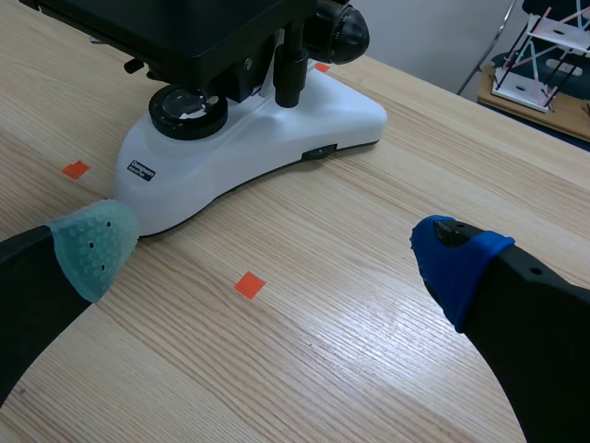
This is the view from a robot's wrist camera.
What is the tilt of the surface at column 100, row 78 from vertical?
90°.
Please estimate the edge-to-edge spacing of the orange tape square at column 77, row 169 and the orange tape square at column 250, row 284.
0.196 metres.
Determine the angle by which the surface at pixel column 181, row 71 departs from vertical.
9°.
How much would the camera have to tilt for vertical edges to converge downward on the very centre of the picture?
34°.
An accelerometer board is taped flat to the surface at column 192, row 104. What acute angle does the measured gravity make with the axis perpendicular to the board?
4°.
